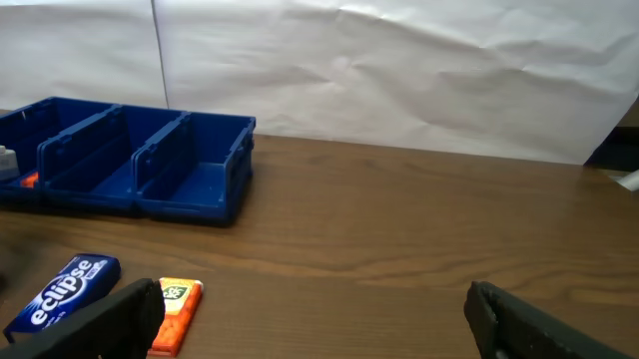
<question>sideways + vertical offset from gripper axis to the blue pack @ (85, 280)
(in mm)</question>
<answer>191 mm to the left, 120 mm down</answer>
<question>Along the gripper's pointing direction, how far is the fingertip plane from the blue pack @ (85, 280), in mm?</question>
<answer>116 mm</answer>
